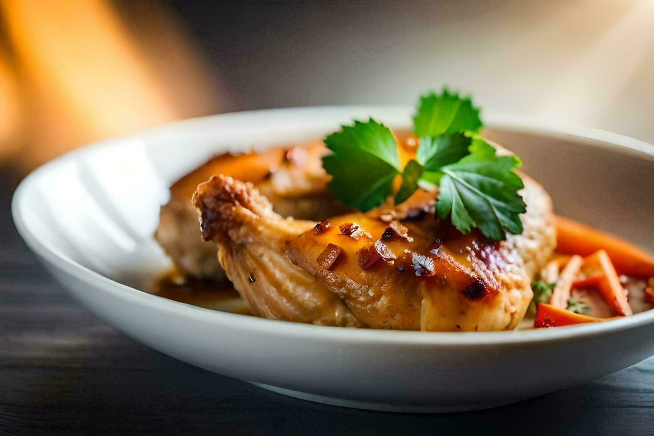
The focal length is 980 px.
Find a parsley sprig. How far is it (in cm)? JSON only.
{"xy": [432, 165], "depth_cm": 36.2}
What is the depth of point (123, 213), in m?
0.432
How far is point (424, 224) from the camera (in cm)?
34.6
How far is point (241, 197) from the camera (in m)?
0.347
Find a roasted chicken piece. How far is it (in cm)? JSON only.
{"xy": [376, 261], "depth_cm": 31.3}
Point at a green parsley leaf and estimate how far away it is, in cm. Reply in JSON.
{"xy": [481, 191], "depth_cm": 35.3}
